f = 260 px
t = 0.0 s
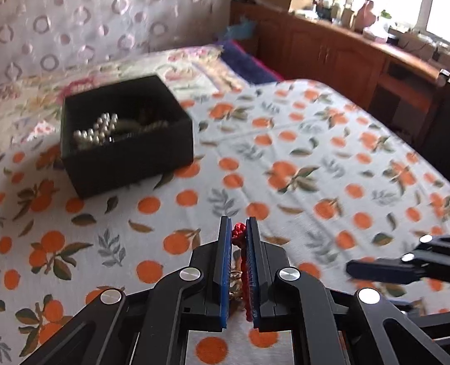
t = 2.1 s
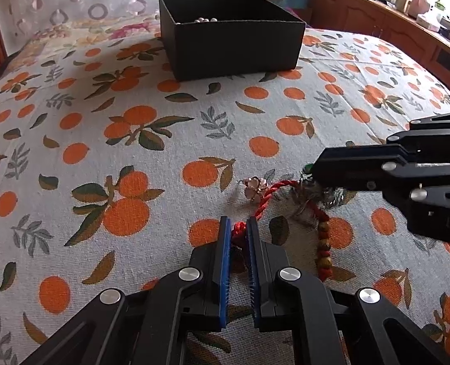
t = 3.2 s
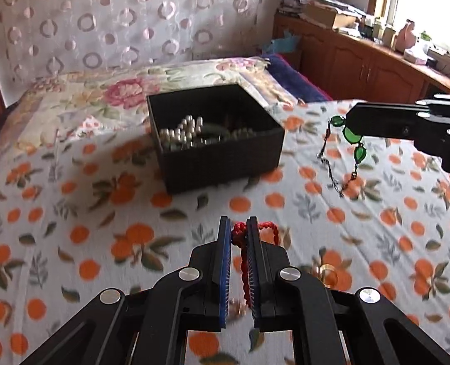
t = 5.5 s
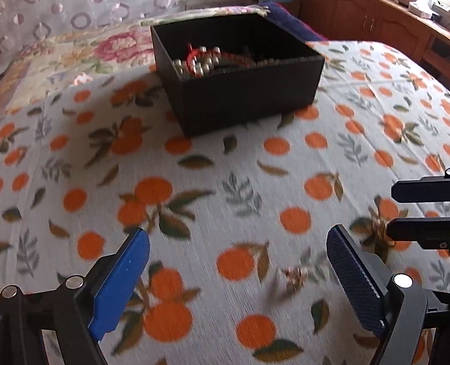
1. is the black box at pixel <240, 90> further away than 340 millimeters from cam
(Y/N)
N.
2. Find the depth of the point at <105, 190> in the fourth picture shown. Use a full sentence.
The camera is separated from the point at <105, 190> in the fourth picture shown by 173 millimeters.
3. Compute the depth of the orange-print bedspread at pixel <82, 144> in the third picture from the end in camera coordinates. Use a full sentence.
The image puts the orange-print bedspread at pixel <82, 144> in the third picture from the end at a depth of 167 millimeters.
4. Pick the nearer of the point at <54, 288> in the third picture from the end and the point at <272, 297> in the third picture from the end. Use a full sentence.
The point at <54, 288> in the third picture from the end and the point at <272, 297> in the third picture from the end differ in depth, and the closer of them is the point at <272, 297> in the third picture from the end.
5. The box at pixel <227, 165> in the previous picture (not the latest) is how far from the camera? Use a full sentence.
From the lens, the box at pixel <227, 165> in the previous picture (not the latest) is about 257 millimeters away.
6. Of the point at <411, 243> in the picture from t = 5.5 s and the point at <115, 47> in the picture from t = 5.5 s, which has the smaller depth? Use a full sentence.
For the point at <411, 243> in the picture from t = 5.5 s versus the point at <115, 47> in the picture from t = 5.5 s, closer to the camera is the point at <411, 243> in the picture from t = 5.5 s.
